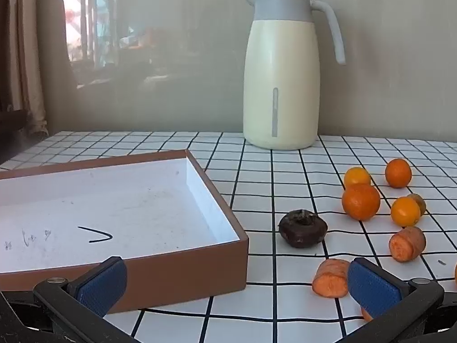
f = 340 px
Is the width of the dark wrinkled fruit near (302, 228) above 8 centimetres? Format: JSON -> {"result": false}
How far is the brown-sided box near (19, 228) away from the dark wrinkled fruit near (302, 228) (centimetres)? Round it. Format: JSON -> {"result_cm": 29}
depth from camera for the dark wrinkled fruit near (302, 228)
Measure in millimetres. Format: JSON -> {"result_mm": 289}
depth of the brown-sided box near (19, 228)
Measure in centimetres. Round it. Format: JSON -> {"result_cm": 30}
